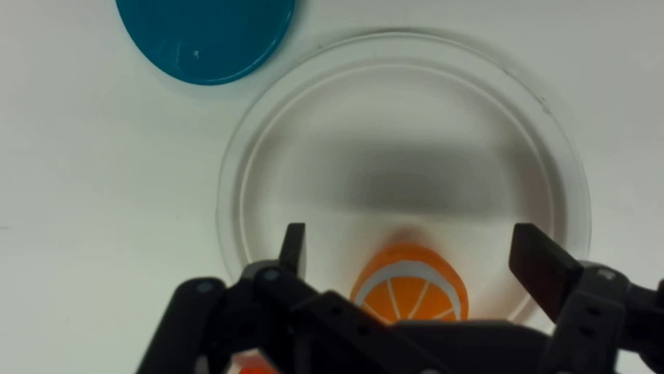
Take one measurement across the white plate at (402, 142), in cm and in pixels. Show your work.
Actual size ≈ 18.2 cm
Opposite edges: (232, 139), (588, 200)
Size in the image = √((588 − 232)² + (200 − 139)²) = 361 px
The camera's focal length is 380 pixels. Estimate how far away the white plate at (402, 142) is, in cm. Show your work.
Distance from the camera = focal length × actual size ÷ size in the image = 380 × 18.2 ÷ 361 = 19.2 cm
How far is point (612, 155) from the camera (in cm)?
17.9
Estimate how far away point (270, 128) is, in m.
0.204
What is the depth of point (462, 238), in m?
0.199
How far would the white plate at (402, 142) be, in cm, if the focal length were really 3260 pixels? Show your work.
Distance from the camera = focal length × actual size ÷ size in the image = 3260 × 18.2 ÷ 361 = 164.4 cm
